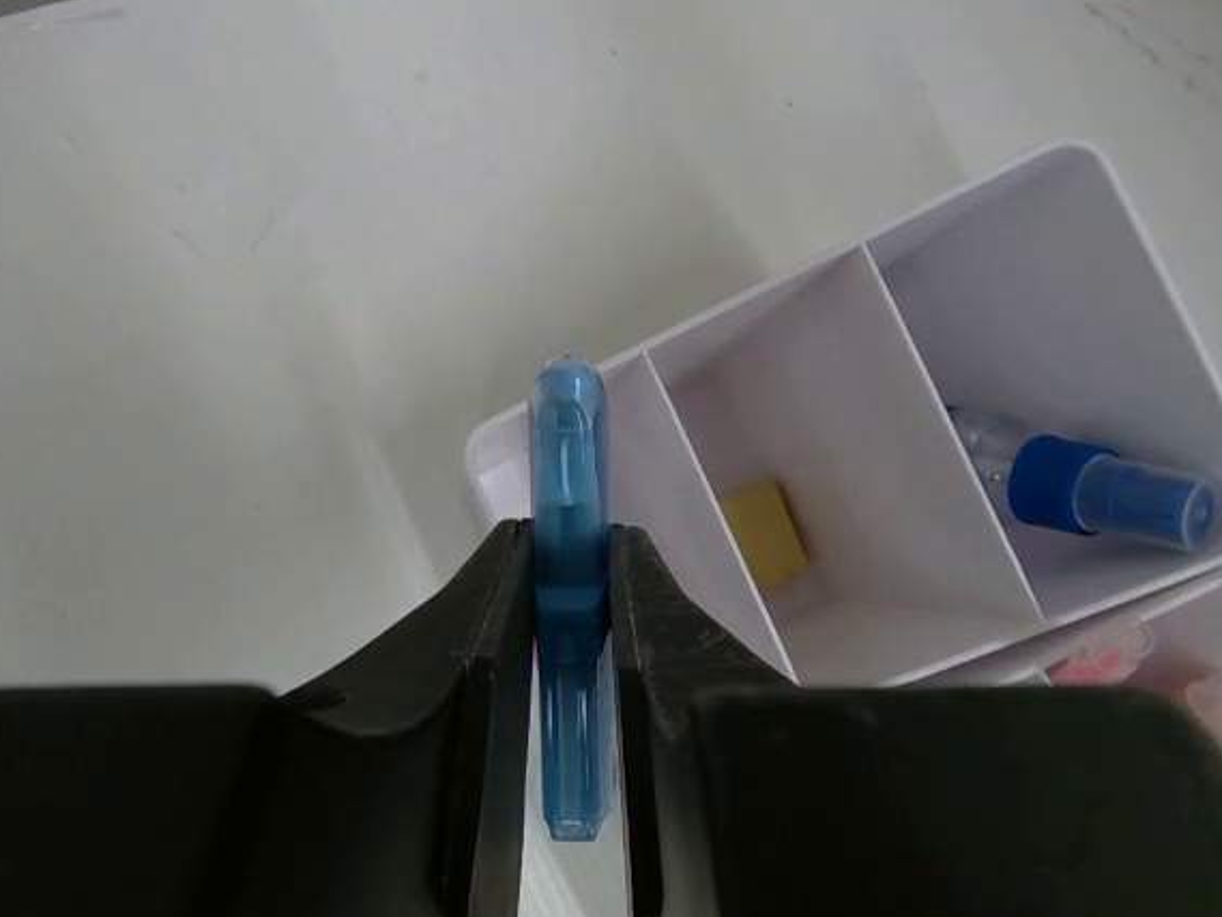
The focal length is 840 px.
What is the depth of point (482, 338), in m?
0.285
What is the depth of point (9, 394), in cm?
25.7
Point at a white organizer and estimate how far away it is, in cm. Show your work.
Pixel: (1016, 299)
Edge pixels: (825, 257), (1009, 642)
Span in the image = sqrt((1009 - 825)**2 + (642 - 257)**2) = 427 px
Actual span ~ 9.5 cm
Depth = focal length * actual span / span in the image = 840 * 9.5 / 427 = 18.7 cm
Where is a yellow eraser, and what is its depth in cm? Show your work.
Pixel: (759, 516)
Edge pixels: (745, 488), (784, 581)
Span in the image = sqrt((784 - 745)**2 + (581 - 488)**2) = 101 px
Actual span ~ 3.3 cm
Depth = focal length * actual span / span in the image = 840 * 3.3 / 101 = 27.4 cm
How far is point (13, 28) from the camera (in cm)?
27.4
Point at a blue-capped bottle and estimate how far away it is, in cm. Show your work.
Pixel: (1049, 482)
Edge pixels: (1066, 530), (1093, 442)
Span in the image = sqrt((1093 - 1066)**2 + (530 - 442)**2) = 92 px
Actual span ~ 2.2 cm
Depth = focal length * actual span / span in the image = 840 * 2.2 / 92 = 20.1 cm
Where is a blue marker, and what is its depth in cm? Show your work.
Pixel: (568, 396)
Edge pixels: (567, 357), (576, 840)
Span in the image = sqrt((576 - 567)**2 + (840 - 357)**2) = 483 px
Actual span ~ 8.1 cm
Depth = focal length * actual span / span in the image = 840 * 8.1 / 483 = 14.1 cm
